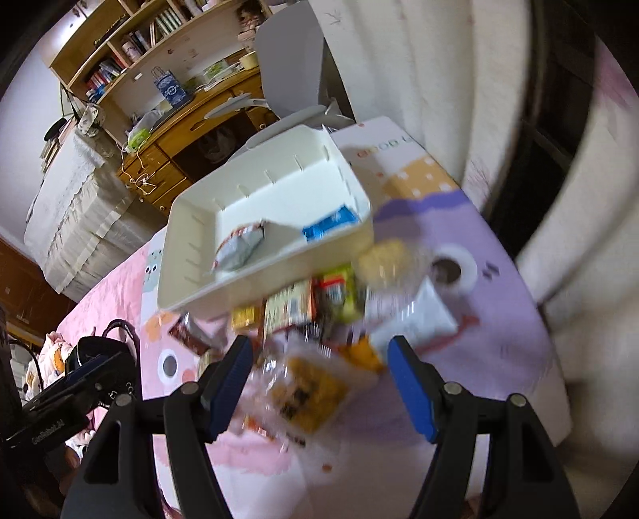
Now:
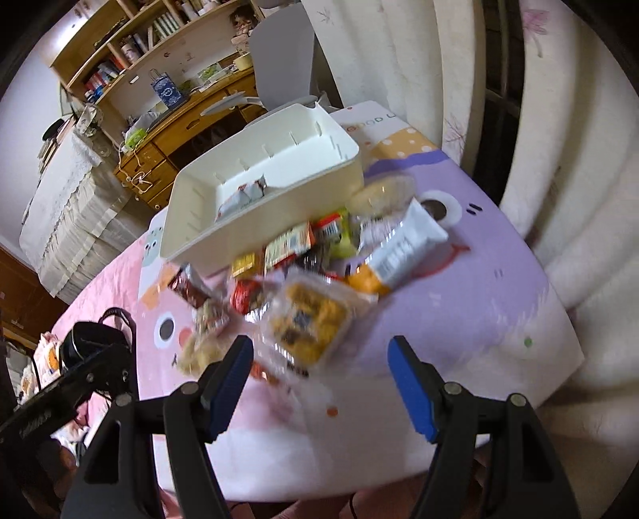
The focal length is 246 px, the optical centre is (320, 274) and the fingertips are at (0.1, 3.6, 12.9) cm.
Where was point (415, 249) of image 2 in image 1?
[421, 338]
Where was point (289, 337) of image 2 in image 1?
[288, 411]
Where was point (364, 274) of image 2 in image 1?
[366, 352]
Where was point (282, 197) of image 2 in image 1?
[282, 262]
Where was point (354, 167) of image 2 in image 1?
[363, 231]
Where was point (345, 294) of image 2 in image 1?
[345, 372]
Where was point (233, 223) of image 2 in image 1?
[230, 284]
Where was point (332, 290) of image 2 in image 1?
[332, 367]
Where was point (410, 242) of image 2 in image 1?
[417, 329]
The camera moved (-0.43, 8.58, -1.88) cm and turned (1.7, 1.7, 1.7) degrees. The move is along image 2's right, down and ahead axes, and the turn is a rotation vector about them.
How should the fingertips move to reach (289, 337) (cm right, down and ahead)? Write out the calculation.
Same point in image 1: (288, 411)
Lens distortion: too large to triangulate
Depth by eye ≈ 23.8 cm
Right of the camera ≈ -3.1 cm
Down from the camera ≈ 6.3 cm
Offset = (right, down, depth) − fingertips = (-3.1, 6.3, 23.8) − (0.1, 3.6, 12.9) = (-3.2, 2.7, 10.9) cm
Is that point where the fingertips would close? no
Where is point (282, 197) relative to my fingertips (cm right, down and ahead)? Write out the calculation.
Same point in image 1: (282, 262)
Lens distortion: small
Corrected for the turn = (282, 262) rotated by (-1.7, -1.7, -1.7) degrees = (274, 271)
Shift in y = 271 − 197 = 74 px
Pixels from centre = 271 − 274 = -3 px
Depth = (focal length × move down − pixels from centre × move ahead) / shift = (246 × 8.58 − (-3) × (-1.88)) / 74 = (2110.68 − 5.64) / 74 = 2105.04 / 74 = 28.4 cm
Right of the camera ≈ -4.6 cm
Down from the camera ≈ -9.4 cm
Offset = (right, down, depth) − fingertips = (-4.6, -9.4, 28.4) − (0.1, 3.6, 12.9) = (-4.7, -13.0, 15.5) cm
Is that point where the fingertips would close? no
